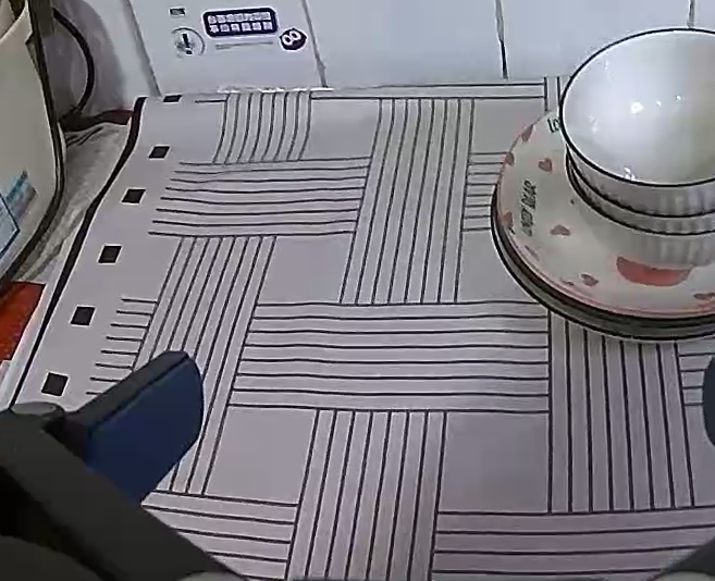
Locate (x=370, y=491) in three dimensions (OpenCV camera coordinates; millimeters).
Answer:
(5, 103, 406)

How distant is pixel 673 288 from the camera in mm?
420

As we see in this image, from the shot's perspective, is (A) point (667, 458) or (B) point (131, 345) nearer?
(A) point (667, 458)

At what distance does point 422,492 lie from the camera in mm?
400

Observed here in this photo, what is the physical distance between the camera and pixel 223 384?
18.56 inches

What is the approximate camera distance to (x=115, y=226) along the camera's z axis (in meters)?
0.579

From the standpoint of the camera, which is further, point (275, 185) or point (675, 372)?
point (275, 185)

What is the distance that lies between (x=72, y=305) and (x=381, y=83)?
0.297 metres

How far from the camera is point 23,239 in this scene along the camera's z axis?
0.552 meters

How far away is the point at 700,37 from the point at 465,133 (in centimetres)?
21.5

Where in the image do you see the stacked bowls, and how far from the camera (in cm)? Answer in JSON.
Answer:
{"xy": [674, 140], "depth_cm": 40.5}

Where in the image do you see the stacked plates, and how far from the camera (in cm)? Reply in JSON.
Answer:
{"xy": [652, 270], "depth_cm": 43.4}

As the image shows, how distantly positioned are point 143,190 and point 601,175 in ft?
1.196

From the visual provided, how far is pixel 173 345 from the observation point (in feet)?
1.631

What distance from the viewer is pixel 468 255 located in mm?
501

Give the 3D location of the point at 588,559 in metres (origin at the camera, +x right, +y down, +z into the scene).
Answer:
(0.104, 0.130, 0.357)

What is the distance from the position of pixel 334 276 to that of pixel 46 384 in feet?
0.654

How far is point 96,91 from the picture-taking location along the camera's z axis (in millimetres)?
681

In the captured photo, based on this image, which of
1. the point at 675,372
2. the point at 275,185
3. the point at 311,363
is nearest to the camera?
the point at 675,372

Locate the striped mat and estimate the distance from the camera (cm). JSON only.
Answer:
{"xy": [324, 261], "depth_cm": 51.9}
